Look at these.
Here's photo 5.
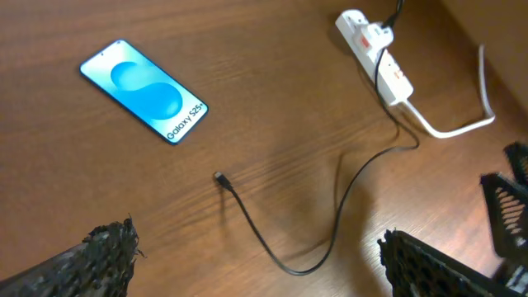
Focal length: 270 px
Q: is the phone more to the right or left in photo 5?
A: left
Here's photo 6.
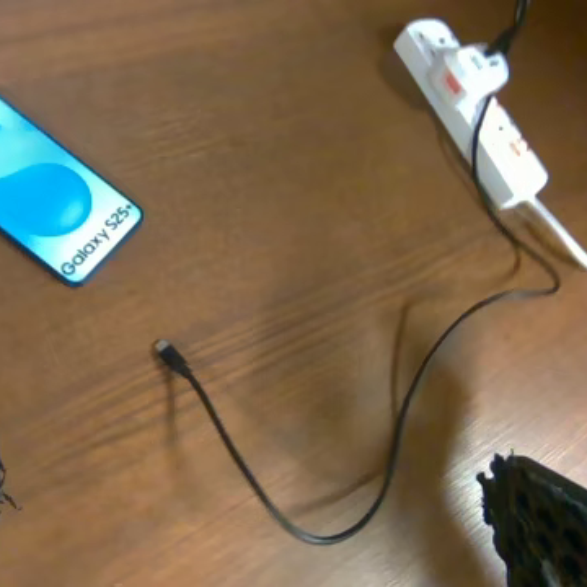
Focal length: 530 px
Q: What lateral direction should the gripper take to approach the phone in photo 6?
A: left
